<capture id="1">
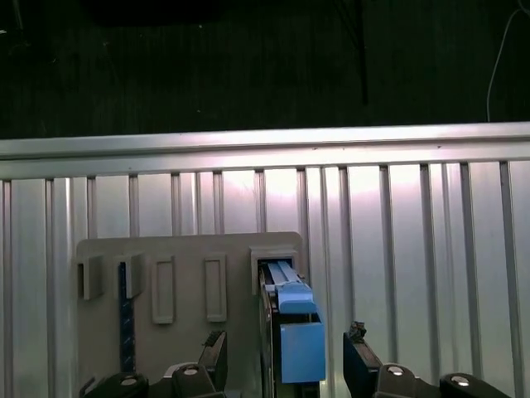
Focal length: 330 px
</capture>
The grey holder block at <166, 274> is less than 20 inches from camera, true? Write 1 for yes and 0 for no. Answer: 1
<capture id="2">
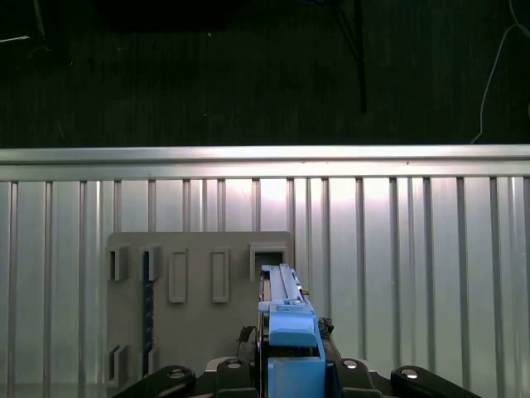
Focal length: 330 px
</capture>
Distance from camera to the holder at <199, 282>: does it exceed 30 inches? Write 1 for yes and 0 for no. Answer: 0
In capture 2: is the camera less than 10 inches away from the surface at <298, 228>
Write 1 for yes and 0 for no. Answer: 0
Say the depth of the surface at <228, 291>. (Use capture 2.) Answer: 13.9 inches
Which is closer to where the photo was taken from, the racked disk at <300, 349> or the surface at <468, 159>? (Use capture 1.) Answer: The racked disk at <300, 349>
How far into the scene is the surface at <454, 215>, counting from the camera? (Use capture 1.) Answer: 12.4 inches
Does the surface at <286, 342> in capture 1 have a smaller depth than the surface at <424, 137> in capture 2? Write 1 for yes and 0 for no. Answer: 1
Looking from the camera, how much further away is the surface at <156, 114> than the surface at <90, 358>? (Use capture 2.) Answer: 32.5 inches
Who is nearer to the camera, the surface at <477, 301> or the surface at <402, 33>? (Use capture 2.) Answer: The surface at <477, 301>
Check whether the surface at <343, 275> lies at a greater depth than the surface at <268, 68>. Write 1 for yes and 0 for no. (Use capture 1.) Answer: 0
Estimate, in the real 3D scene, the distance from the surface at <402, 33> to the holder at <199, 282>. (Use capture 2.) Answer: 49.8 inches
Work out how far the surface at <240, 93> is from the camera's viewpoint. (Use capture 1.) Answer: 44.4 inches
